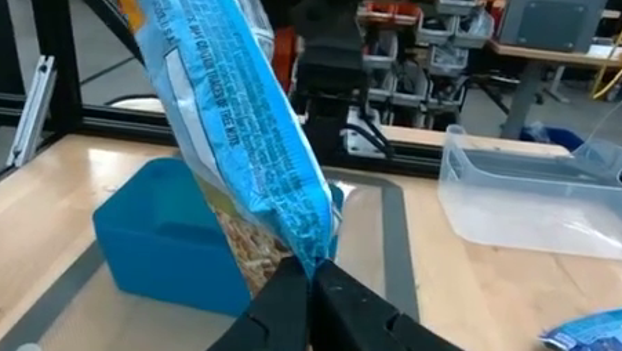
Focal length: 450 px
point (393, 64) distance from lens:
2.2 m
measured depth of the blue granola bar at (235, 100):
0.1 m
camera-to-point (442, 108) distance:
2.2 m
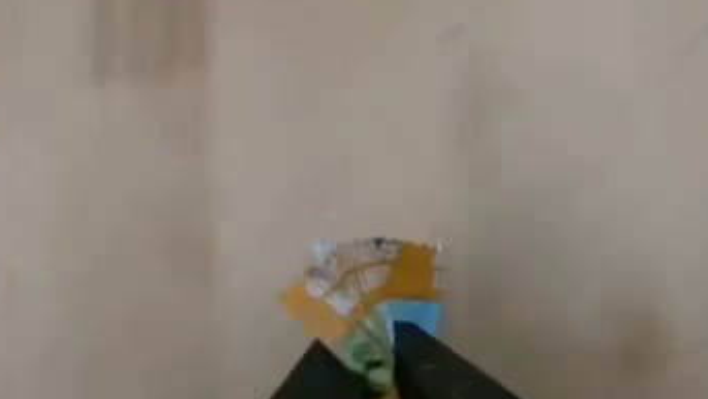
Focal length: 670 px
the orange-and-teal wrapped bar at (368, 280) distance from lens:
0.1 m
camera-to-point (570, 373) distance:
0.1 m
